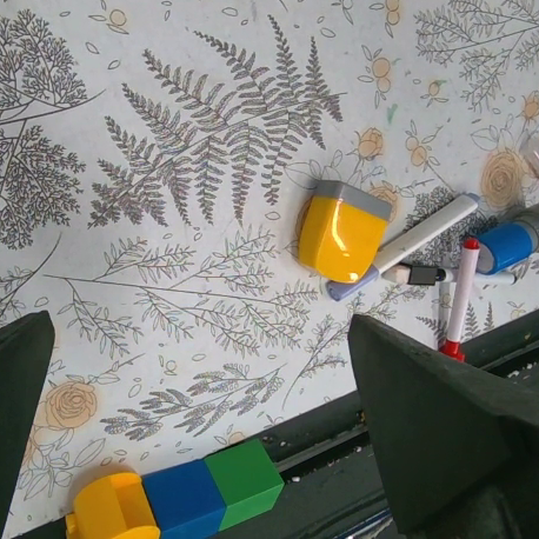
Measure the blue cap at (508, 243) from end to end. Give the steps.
True span ≈ 3.8 cm
Edge pixels: (478, 258), (528, 234)
Span in the image = sqrt((528 - 478)^2 + (258 - 234)^2) = 55 px
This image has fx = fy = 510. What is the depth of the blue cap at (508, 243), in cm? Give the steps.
Depth = focal length * true span / span in the image = 510 * 3.8 / 55 = 35.2 cm
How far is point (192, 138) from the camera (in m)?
0.262
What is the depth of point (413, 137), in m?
0.314
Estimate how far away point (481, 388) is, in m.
0.089
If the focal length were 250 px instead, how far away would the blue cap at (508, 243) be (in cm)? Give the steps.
Depth = focal length * true span / span in the image = 250 * 3.8 / 55 = 17.3 cm
